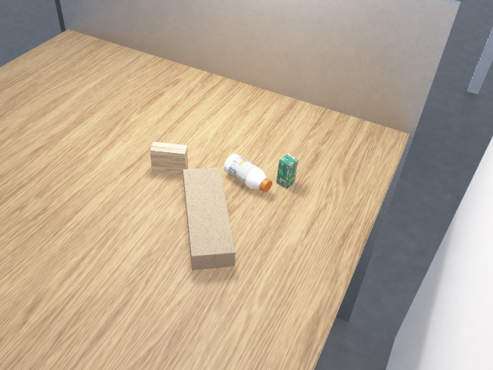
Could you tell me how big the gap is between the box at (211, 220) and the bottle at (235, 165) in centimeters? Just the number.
1.9
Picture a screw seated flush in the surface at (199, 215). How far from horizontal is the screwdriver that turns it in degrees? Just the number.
90
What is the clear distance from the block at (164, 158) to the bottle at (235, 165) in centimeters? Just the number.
8.7
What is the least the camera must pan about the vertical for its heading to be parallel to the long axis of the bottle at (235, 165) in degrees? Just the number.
51
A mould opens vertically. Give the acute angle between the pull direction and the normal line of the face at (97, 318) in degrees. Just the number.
0
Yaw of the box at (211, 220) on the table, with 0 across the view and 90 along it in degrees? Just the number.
81
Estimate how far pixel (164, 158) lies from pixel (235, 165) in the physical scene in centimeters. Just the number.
16.2
